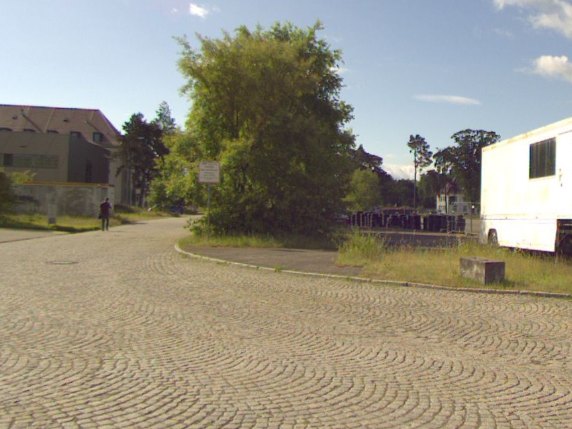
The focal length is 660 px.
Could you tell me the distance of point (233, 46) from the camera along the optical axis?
26.2m

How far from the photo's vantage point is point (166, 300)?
10611 mm

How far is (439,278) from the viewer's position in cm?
1348

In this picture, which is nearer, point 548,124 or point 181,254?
point 548,124

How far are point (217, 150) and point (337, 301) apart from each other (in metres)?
17.5

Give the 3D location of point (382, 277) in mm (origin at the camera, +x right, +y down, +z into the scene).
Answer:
(2055, 1285, 13975)

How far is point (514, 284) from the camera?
12.4 m

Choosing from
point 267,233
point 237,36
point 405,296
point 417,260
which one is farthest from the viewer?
point 237,36

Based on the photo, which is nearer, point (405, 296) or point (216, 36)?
point (405, 296)

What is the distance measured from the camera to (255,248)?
20.6 meters

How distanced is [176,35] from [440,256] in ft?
50.8

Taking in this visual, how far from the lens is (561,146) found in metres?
15.7

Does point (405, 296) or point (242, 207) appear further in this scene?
point (242, 207)

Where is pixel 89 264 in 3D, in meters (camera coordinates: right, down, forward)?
(-4.36, 1.08, 15.99)

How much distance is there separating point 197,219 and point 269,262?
37.6 ft

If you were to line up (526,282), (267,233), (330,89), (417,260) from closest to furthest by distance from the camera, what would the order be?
(526,282) → (417,260) → (267,233) → (330,89)

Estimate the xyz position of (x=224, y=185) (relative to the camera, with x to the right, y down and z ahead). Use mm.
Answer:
(-2489, -1177, 28525)

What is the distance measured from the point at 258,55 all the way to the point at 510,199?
1252cm

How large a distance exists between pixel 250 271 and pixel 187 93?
13354 mm

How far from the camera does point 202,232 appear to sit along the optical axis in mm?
25655

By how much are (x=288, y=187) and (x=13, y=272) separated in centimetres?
1389

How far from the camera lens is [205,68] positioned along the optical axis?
2657cm

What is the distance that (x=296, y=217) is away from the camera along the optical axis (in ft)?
87.0
